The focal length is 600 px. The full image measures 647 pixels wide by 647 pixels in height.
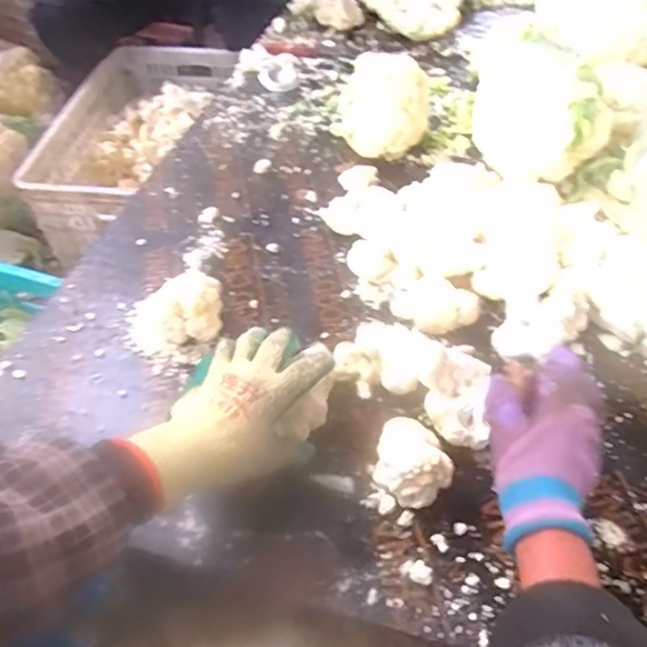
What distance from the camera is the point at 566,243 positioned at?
0.72m

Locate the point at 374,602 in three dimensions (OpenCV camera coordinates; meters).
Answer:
(0.041, 0.223, 0.478)

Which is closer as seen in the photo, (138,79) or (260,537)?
(260,537)

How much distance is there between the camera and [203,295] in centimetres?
63.5

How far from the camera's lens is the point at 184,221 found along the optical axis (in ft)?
2.62

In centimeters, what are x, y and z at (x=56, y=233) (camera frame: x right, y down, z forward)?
(-50.9, -17.3, 114.1)

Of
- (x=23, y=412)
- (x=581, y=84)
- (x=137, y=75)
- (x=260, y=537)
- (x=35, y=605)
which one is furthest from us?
(x=137, y=75)

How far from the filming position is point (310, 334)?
667 mm

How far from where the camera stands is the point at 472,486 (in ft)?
1.77

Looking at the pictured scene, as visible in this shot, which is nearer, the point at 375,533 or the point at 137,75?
the point at 375,533

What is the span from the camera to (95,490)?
381 millimetres

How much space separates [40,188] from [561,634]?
101.5 centimetres

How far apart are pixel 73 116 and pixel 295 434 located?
3.170ft

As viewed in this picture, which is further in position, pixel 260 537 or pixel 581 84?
pixel 581 84

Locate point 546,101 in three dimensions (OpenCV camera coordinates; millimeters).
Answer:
(301, -300, 806)

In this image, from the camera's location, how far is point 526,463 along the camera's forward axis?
0.41m

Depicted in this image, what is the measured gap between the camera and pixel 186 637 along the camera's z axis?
23.49 inches

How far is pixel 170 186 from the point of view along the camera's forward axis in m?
0.85

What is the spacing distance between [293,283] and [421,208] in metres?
0.20

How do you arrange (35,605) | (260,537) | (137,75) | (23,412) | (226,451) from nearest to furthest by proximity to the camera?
(35,605), (226,451), (260,537), (23,412), (137,75)

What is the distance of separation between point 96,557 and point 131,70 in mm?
1282

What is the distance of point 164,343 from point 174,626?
28.7 cm

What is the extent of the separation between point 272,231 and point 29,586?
1.732 ft
